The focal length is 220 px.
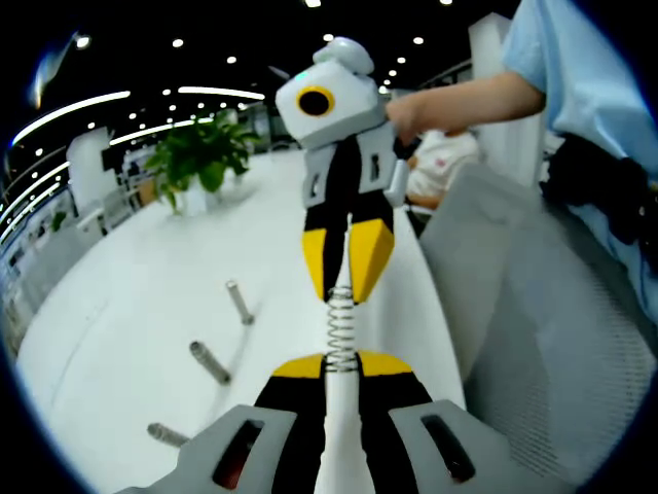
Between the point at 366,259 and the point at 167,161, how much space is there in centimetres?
62.7

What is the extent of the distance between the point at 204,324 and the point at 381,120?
0.934 feet

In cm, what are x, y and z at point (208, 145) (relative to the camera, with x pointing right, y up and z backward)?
(-32.6, 27.3, -44.3)

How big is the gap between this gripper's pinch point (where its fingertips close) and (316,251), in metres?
0.067

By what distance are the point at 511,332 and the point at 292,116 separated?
27.0cm

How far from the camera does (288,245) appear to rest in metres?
0.368

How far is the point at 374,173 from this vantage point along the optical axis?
0.142m

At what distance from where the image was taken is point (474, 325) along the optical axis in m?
0.195

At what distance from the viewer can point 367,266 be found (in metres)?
0.121

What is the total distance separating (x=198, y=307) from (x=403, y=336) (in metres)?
0.258

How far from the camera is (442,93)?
189 millimetres

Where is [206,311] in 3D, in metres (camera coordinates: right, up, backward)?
(-0.169, -0.077, -0.243)

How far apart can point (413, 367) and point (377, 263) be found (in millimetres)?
119

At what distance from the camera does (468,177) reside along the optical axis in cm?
27.1

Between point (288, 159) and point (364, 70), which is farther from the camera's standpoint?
point (288, 159)

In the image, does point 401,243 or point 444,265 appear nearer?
point 444,265

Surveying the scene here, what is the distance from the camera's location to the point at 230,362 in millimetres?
183

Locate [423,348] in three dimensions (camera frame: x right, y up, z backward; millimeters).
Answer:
(86, -94, -188)

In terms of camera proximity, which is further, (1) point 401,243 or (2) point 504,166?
(2) point 504,166

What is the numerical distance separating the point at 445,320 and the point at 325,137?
23.8 centimetres

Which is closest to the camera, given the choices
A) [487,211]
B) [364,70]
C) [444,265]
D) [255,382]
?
[364,70]

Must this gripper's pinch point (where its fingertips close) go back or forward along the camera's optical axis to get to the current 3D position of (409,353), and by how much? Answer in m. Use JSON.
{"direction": "forward", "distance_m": 0.070}

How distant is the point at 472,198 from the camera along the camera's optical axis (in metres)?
0.257

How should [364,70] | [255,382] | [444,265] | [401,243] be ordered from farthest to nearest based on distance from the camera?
[401,243] > [444,265] > [255,382] > [364,70]

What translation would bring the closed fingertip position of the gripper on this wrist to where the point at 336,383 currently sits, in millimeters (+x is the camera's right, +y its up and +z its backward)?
(-2, -56, -51)

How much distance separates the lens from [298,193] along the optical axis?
1.992 feet

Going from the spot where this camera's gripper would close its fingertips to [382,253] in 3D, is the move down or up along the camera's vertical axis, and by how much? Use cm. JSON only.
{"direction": "up", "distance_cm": 5.8}
